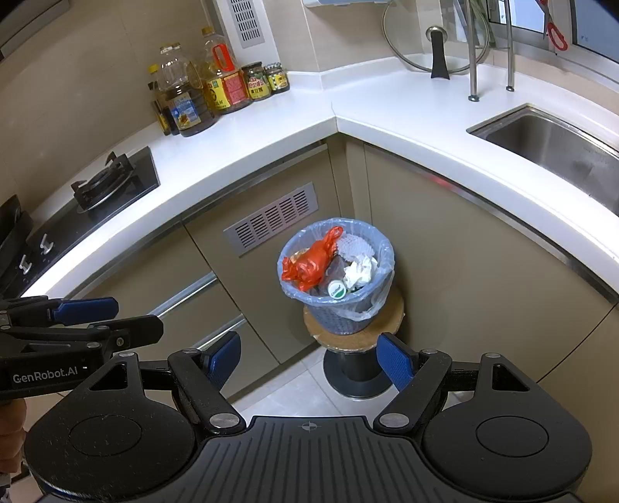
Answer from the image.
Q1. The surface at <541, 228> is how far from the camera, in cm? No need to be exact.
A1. roughly 27 cm

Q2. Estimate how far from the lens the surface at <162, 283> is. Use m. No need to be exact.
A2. roughly 0.57 m

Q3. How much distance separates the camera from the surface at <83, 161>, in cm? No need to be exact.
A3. roughly 75 cm

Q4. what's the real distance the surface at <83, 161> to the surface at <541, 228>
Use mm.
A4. roughly 1215 mm

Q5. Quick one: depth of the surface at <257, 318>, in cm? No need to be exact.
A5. roughly 80 cm

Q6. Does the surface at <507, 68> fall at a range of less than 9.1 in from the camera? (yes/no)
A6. no

